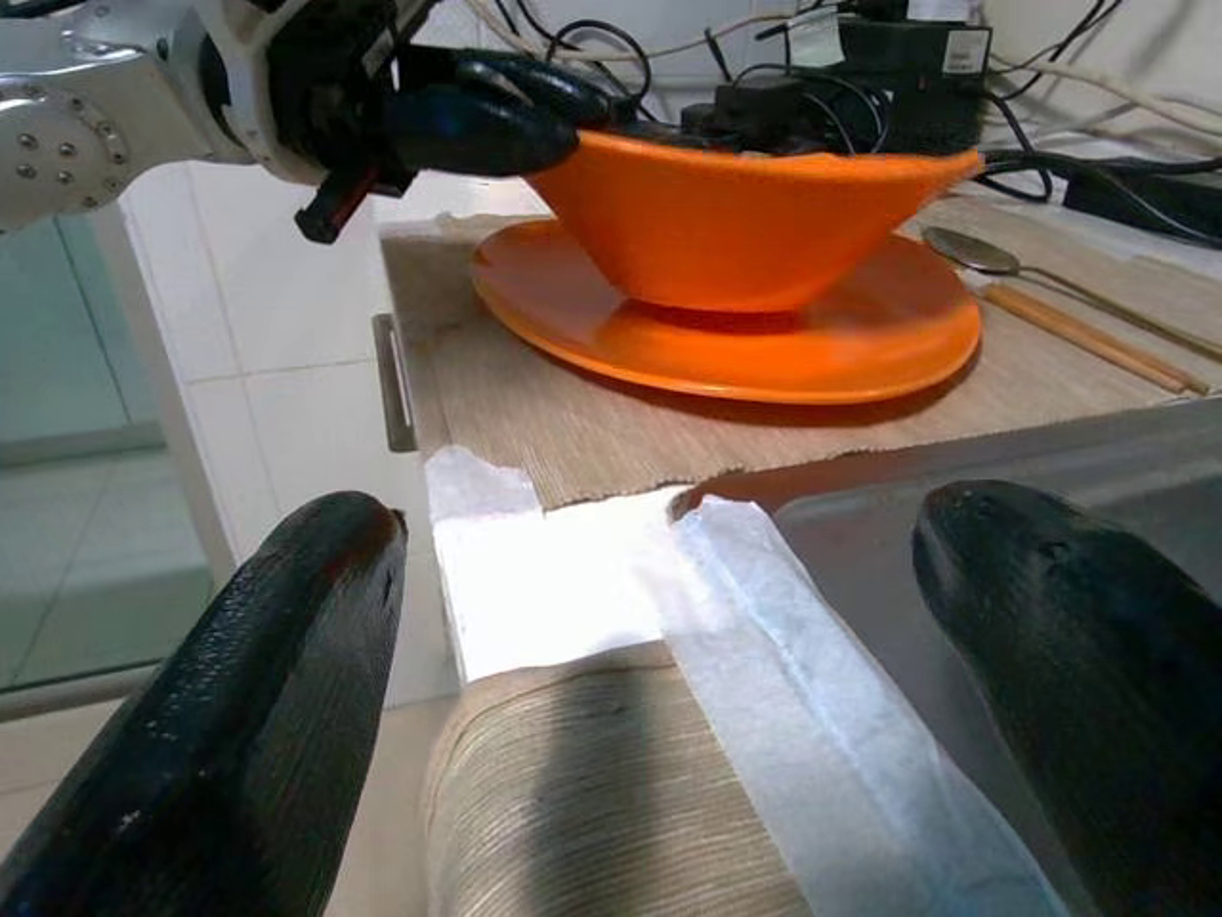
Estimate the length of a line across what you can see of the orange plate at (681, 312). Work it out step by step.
Real size ≈ 20.2 cm
Endpoints: (487, 303), (979, 327)
Apparent size = √((979 - 487)² + (327 - 303)²) = 493 px
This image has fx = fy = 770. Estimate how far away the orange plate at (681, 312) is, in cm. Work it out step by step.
Depth = focal length · real size / apparent size = 770 · 20.2 / 493 = 31.5 cm
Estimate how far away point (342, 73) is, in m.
0.254
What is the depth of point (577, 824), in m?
0.127
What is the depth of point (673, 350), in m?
0.292
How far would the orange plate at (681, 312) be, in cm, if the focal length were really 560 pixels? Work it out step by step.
Depth = focal length · real size / apparent size = 560 · 20.2 / 493 = 22.9 cm
